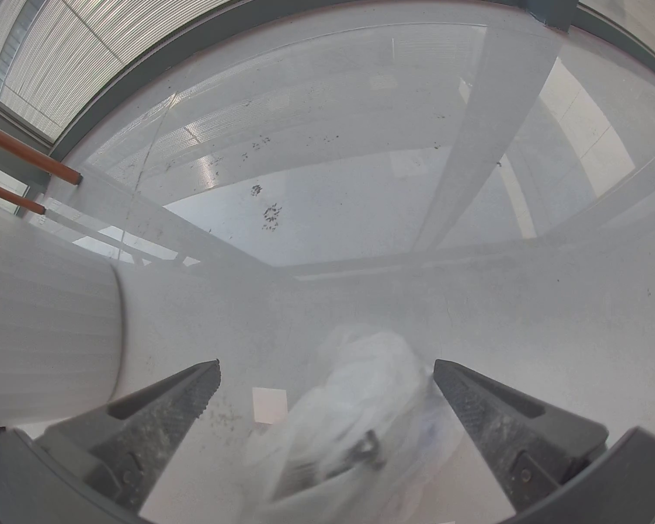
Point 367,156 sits 0.178 meters from the camera.
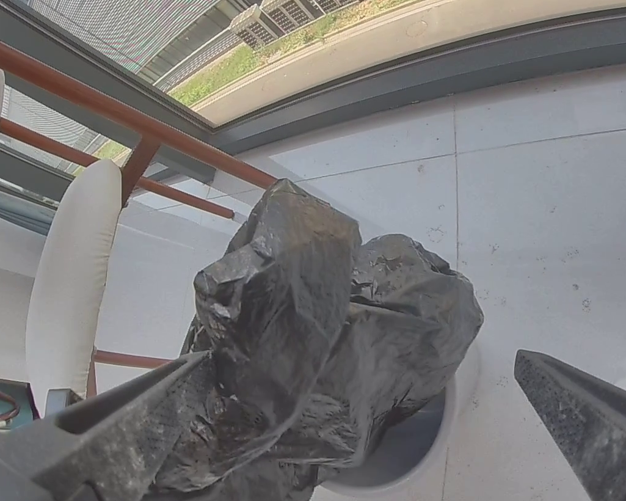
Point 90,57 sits 0.682 meters from the camera.
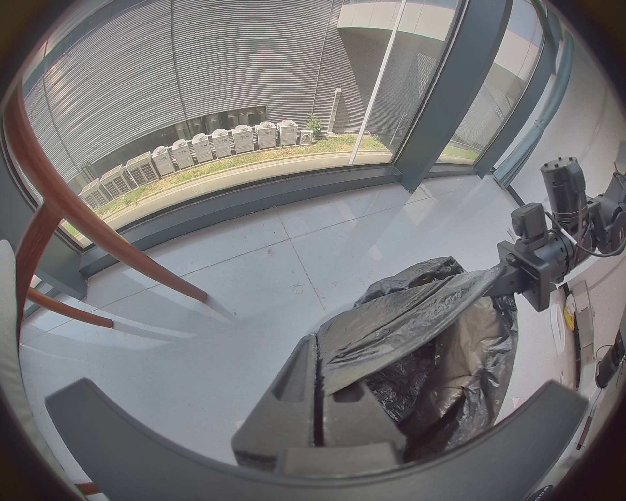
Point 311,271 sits 0.475 meters from the camera.
